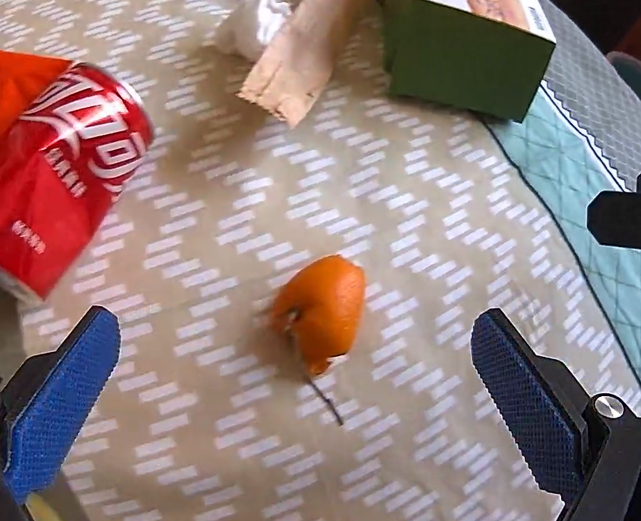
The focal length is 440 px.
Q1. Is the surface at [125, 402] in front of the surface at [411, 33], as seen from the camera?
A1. yes

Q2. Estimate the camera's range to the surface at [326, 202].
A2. 20.9cm

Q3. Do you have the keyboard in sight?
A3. no

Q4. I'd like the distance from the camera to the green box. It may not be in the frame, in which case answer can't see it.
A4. 21.4cm

